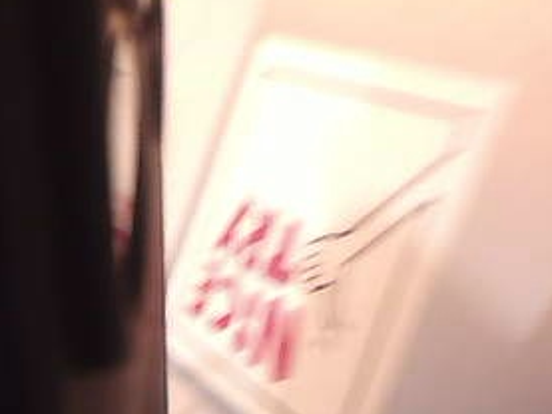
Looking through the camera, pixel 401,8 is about 21.3 cm away.
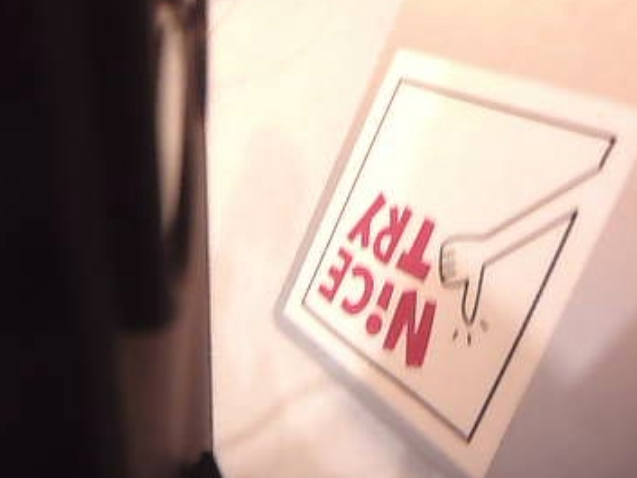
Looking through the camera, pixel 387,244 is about 23.2 cm away.
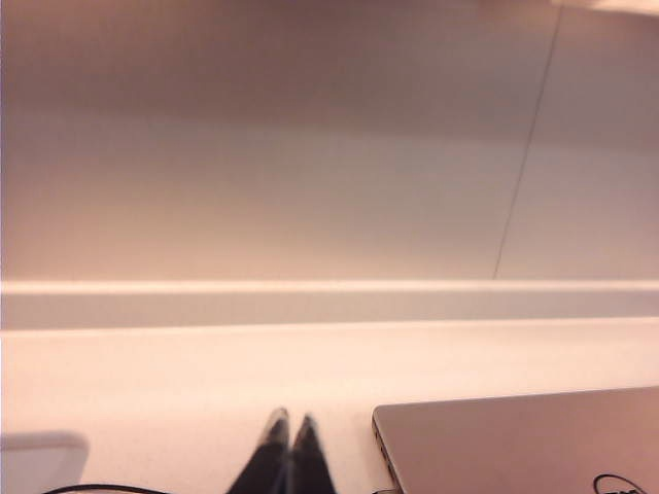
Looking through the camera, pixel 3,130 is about 42.0 cm away.
